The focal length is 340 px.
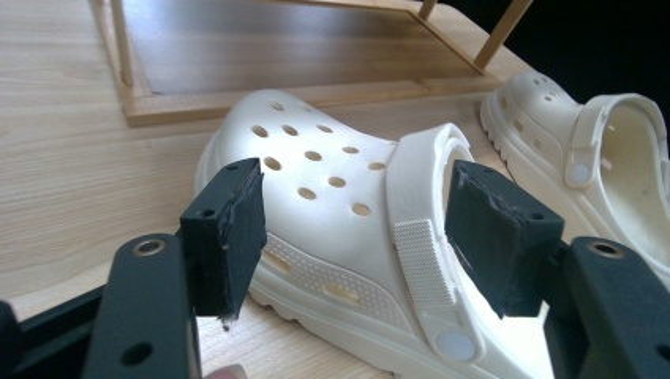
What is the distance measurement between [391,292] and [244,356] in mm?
82

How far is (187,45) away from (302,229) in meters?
0.25

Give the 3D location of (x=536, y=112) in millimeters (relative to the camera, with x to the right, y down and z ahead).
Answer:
(199, -76, 336)

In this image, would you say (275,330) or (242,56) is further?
(242,56)

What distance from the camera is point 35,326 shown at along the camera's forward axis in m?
0.06

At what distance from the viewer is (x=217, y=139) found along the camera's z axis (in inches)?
7.44

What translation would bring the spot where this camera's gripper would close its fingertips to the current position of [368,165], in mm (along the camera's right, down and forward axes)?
(13, -8, 67)

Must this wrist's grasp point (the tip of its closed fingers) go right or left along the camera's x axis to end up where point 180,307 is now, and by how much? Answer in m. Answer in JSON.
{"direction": "left", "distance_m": 0.030}

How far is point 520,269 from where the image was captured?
0.08 meters

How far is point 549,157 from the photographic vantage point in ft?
1.03

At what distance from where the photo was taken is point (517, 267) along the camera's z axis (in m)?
0.08

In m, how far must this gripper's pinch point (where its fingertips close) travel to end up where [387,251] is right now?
0.06

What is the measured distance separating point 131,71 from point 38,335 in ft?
0.84

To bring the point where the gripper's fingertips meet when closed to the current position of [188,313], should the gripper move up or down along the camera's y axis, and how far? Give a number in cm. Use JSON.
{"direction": "down", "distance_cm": 2.5}

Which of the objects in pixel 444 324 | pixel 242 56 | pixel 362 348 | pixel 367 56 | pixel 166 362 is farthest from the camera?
pixel 367 56

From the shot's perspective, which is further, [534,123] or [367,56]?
[367,56]

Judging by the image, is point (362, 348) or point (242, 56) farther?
point (242, 56)

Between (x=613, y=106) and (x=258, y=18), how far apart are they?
0.36 m

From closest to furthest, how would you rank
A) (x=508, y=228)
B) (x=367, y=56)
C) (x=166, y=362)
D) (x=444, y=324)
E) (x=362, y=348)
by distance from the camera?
1. (x=166, y=362)
2. (x=508, y=228)
3. (x=444, y=324)
4. (x=362, y=348)
5. (x=367, y=56)

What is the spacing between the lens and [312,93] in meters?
0.32

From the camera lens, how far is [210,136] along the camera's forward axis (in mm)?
258

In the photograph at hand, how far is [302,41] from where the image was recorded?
0.39m

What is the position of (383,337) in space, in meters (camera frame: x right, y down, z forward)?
(0.023, 0.070, 0.163)

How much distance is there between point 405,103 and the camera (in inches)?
14.84

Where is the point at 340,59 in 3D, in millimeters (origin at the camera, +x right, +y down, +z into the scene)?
(6, -148, 388)

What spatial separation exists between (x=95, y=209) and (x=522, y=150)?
0.36m

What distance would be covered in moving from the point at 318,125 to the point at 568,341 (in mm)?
156
